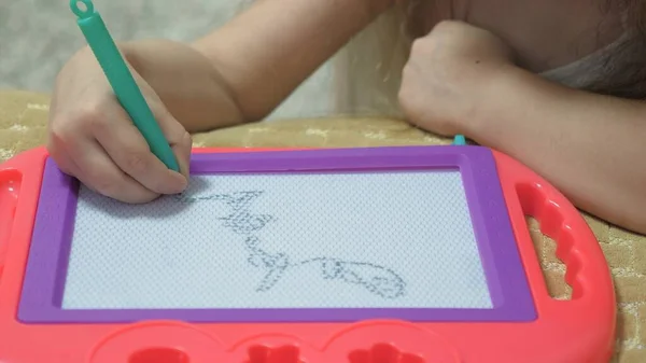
The estimated depth of the spot at 255,24 from the camera is 79.7 centimetres.
Going straight from the purple inner frame at 264,163 to the spot at 137,296 covers 11.1 centimetres.
The camera's distance to the purple inner frame at 264,163 comes out to 64.5 centimetres.
The camera's distance to the spot at 481,93 comes out to 73.2 centimetres.
